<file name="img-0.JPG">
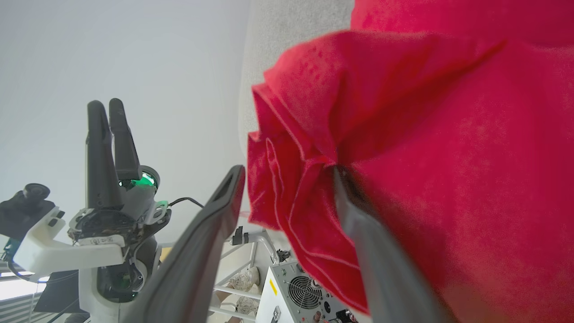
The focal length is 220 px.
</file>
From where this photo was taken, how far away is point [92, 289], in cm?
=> It's 19 cm away.
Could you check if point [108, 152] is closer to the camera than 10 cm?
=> no
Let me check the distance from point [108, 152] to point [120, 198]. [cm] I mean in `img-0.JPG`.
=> Roughly 4 cm in a straight line.
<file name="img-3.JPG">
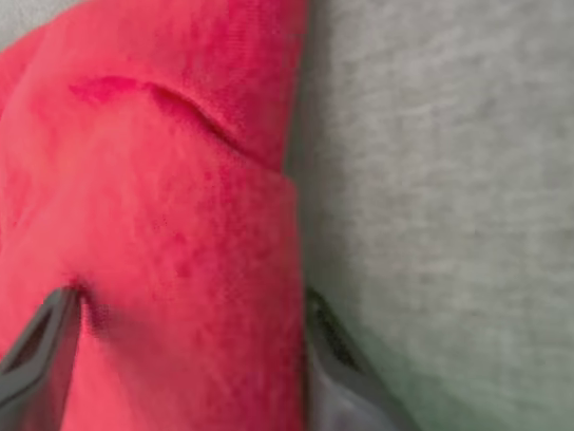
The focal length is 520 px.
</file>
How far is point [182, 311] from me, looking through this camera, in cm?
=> It's roughly 9 cm from the lens.
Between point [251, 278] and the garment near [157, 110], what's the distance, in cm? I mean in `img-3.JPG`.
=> Straight line: 4 cm.
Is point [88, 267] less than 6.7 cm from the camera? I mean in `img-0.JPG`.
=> no
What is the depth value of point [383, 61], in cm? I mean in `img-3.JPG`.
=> Close to 9 cm.
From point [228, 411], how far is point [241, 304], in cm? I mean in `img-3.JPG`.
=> 2 cm or so.
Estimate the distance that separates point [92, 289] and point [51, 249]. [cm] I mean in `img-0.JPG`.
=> About 8 cm apart.
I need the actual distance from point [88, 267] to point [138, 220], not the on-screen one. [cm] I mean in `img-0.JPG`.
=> Best guess: 5 cm.
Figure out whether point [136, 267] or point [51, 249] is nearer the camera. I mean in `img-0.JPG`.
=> Point [51, 249] is nearer.
